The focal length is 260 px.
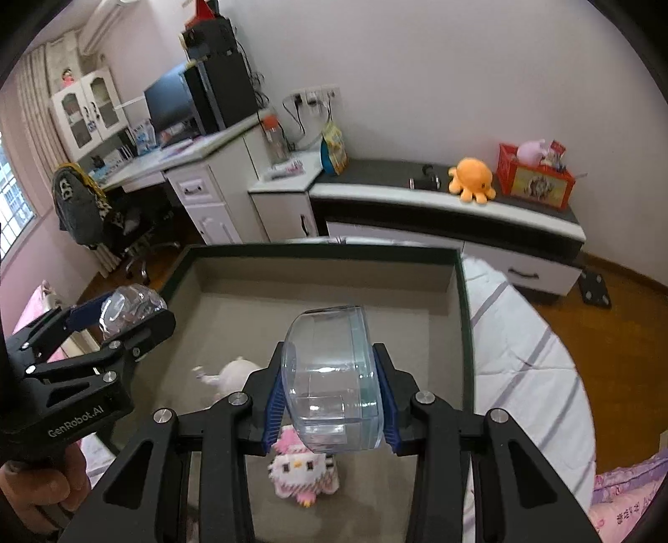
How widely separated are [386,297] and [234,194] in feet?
3.298

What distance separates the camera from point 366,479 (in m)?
0.141

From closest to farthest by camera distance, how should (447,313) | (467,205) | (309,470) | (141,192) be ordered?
(309,470) → (447,313) → (467,205) → (141,192)

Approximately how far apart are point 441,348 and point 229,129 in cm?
114.2

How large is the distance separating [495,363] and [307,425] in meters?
0.170

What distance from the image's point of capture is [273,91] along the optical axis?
1000 mm

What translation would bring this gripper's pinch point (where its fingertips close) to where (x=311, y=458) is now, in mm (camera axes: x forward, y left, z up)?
(5, 12, -71)

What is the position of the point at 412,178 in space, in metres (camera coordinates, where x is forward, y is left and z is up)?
(0.964, -0.344, 0.448)

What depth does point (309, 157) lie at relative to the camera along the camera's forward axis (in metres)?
1.154

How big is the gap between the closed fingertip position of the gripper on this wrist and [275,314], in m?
0.130

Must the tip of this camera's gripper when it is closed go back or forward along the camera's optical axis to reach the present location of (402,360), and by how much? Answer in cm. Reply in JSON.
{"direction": "forward", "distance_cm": 6.7}

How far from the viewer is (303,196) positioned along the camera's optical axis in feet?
3.329

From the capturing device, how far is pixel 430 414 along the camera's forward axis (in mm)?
66

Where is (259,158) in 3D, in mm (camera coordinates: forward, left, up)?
(1100, 338, 612)

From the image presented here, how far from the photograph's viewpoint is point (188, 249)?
26.2 centimetres

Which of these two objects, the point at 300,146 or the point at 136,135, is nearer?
the point at 300,146

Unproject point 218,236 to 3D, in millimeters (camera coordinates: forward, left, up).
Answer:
(1173, 544, 244)

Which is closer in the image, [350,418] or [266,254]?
[350,418]

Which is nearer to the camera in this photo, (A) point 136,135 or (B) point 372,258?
(B) point 372,258

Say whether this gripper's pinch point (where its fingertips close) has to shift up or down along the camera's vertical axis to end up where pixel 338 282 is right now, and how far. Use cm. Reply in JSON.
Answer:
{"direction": "up", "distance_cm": 4.0}

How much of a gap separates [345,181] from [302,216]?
0.796 feet

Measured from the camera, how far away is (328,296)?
0.249 m

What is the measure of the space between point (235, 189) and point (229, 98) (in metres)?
0.437

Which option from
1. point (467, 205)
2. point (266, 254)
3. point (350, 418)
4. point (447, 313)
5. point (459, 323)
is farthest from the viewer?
point (467, 205)

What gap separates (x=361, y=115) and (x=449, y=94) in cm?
42.2

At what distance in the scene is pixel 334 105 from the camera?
3.243 ft

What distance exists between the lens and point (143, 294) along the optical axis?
0.149 m
